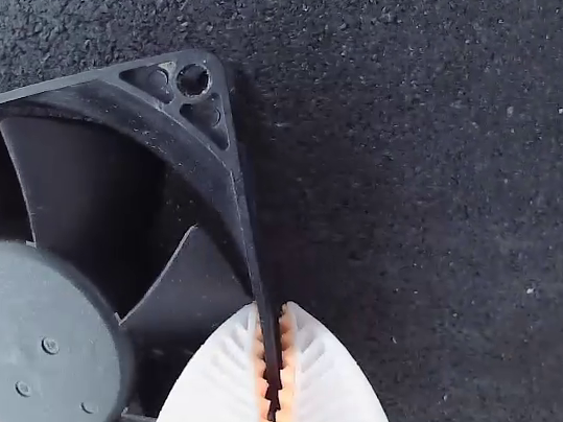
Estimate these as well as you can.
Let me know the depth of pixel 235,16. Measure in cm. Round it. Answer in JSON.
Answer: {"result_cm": 11}
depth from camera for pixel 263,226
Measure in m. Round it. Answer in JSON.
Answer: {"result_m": 0.12}
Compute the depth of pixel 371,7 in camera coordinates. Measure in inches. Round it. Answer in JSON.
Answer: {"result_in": 4}
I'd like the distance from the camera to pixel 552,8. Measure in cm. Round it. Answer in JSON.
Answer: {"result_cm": 11}
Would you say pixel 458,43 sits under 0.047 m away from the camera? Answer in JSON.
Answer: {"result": false}
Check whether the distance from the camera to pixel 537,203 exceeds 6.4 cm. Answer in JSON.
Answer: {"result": true}
